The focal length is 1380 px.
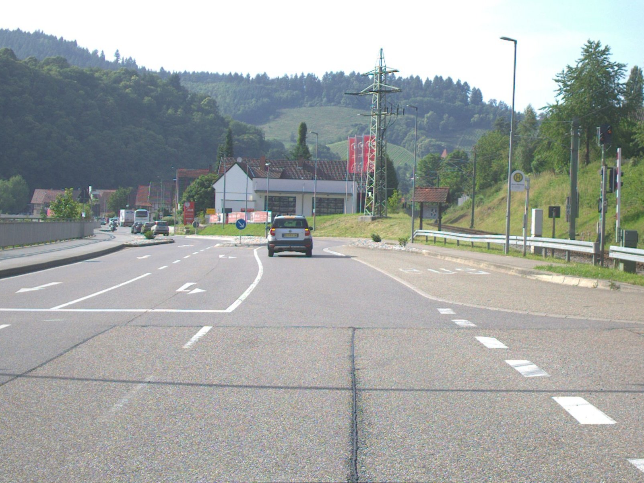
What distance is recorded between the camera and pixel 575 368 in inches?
552

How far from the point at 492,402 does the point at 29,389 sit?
3.99m

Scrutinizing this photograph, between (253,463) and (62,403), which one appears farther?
(62,403)

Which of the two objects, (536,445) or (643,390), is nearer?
(536,445)

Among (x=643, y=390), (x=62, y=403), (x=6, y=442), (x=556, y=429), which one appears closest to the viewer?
(x=6, y=442)

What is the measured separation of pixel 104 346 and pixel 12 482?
319 inches

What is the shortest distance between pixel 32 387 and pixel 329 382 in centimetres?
272

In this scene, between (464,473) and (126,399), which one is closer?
(464,473)

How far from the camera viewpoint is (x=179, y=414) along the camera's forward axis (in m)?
10.6

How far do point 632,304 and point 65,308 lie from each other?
32.0 ft

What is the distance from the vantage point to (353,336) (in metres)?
17.5

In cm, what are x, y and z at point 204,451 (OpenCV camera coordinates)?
(-76, 135, 894)

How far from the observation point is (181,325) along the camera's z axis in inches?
742

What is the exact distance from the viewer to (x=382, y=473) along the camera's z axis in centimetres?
835

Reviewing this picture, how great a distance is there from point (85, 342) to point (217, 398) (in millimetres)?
5256

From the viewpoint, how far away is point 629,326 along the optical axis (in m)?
19.3

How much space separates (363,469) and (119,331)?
32.8ft

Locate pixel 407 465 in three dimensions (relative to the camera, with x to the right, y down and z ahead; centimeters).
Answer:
(53, 138, 857)

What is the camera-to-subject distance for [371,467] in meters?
8.57

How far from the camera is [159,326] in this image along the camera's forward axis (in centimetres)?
1874

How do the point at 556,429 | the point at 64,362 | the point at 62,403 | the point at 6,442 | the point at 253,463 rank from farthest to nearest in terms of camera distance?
the point at 64,362 > the point at 62,403 > the point at 556,429 > the point at 6,442 > the point at 253,463

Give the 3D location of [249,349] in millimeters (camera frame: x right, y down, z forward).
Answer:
(-836, 1233, 15933)

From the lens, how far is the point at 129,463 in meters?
8.58
